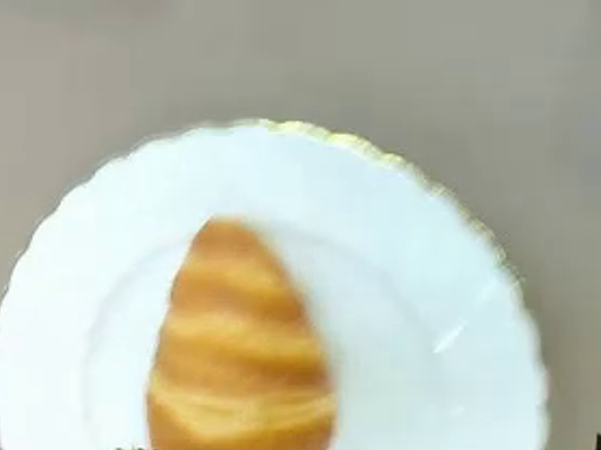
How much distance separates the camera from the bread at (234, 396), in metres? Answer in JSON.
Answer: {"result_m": 0.268}
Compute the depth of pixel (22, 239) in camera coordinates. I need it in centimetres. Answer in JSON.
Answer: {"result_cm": 31.7}
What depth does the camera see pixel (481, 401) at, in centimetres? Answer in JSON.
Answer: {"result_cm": 28.2}
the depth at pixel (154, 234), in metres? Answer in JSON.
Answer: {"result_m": 0.296}
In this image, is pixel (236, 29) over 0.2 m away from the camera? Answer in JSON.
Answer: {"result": true}
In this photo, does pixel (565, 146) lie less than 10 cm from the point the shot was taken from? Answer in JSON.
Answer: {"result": false}
